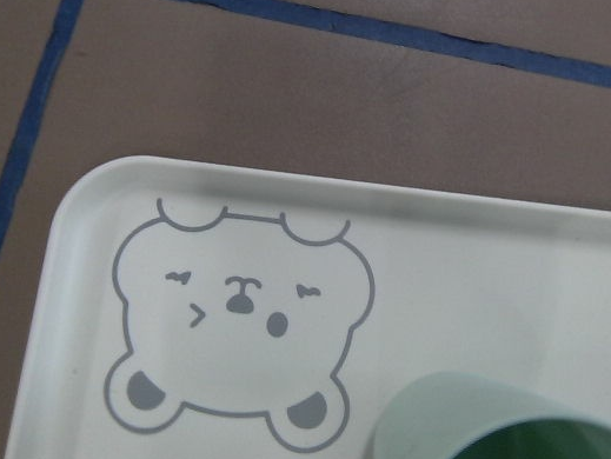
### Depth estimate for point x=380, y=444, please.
around 20.3 centimeters

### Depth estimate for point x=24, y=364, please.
around 20.7 centimeters

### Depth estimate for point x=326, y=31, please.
around 23.3 centimeters

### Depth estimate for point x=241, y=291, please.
around 21.7 centimeters

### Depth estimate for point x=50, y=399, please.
around 21.0 centimeters

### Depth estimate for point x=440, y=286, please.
around 21.5 centimeters

